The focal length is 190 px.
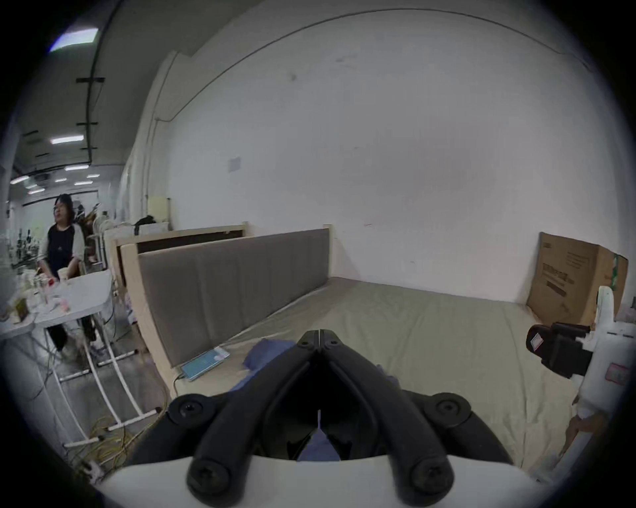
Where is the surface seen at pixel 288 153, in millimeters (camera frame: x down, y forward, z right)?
(-831, 1394, -243)

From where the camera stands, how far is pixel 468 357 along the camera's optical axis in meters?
0.46

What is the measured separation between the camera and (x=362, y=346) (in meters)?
0.59

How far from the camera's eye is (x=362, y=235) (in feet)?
4.09

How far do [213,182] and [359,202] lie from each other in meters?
1.75

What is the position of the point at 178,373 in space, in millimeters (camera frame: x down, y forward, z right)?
(349, 378, -412)

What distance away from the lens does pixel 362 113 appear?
1.06m

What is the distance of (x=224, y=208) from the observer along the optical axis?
1.88m

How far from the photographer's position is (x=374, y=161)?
1.11 metres

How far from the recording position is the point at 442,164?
2.982ft

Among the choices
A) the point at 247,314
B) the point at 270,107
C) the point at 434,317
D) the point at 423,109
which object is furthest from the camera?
the point at 270,107

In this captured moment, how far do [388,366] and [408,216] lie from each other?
35.74 inches

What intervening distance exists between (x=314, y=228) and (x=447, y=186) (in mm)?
974

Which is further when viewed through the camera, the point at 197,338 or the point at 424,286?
the point at 424,286

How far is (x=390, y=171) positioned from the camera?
1.08 meters

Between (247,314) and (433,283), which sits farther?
(433,283)

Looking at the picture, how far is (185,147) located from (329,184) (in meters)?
2.71

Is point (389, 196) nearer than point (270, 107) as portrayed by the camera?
Yes

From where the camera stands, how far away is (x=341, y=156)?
1.21m

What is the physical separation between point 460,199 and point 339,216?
0.82 m

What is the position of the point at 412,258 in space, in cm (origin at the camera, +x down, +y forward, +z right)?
(2.0, 111.4, 60.5)

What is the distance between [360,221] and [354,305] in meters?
0.59

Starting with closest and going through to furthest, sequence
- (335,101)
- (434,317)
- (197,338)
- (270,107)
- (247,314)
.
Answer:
(197,338) → (247,314) → (434,317) → (335,101) → (270,107)
